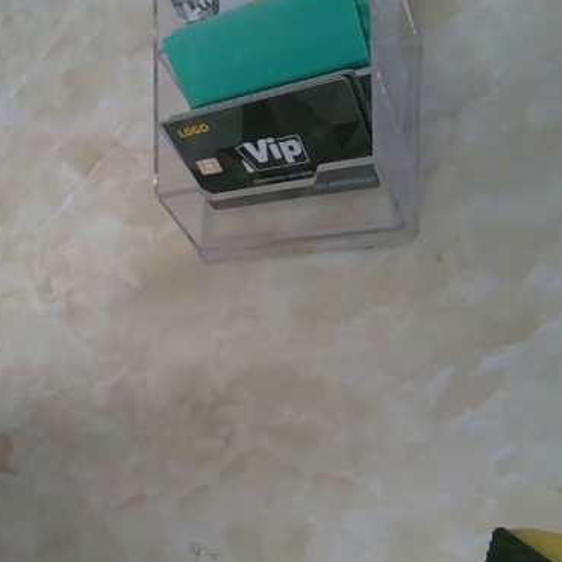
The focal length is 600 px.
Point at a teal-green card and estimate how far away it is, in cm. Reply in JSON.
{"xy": [279, 47], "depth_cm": 24.1}
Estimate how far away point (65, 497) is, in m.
0.33
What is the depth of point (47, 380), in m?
0.35
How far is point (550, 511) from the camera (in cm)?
20.2
